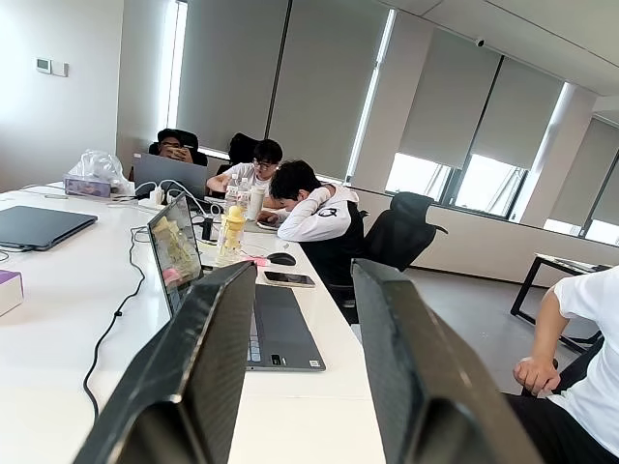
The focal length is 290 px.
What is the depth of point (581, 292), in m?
0.833
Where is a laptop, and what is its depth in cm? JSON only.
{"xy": [282, 345], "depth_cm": 58.7}
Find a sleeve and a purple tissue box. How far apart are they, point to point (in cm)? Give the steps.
Sleeve: pixel (306, 224), depth ≈ 131.8 cm
Purple tissue box: pixel (12, 289), depth ≈ 52.4 cm
Difference in the image plane ≈ 55.3 cm
Depth difference = 131.8 - 52.4 = 79.4 cm
Straight-line distance = sqrt(difference in the image plane^2 + depth difference^2) = sqrt(55.3^2 + 79.4^2) = 96.8 cm
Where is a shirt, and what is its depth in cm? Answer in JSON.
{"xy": [590, 297], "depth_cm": 81.4}
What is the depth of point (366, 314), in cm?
8.1
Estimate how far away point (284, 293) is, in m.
0.818
